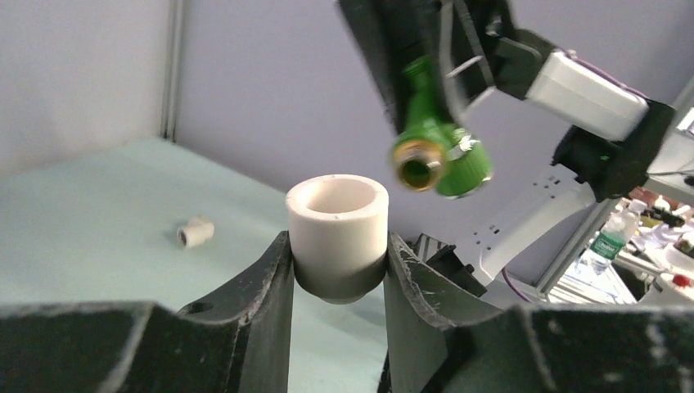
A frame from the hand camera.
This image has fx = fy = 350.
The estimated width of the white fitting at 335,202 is 32 mm.
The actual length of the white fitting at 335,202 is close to 45 mm.
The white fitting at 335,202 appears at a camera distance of 130 mm.
